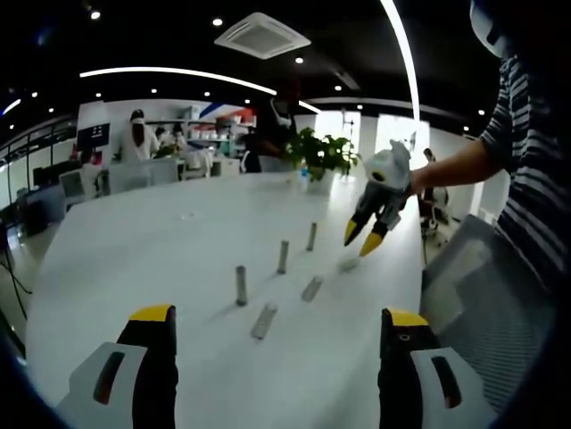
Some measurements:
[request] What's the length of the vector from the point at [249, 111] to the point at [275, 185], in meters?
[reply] 4.889 m
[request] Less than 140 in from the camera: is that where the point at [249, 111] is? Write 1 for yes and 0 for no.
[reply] 0
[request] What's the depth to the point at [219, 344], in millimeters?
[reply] 169 mm
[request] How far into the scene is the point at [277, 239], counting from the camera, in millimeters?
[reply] 423 mm
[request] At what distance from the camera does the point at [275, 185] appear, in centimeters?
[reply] 102.5 cm
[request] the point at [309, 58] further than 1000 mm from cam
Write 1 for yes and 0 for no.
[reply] 1
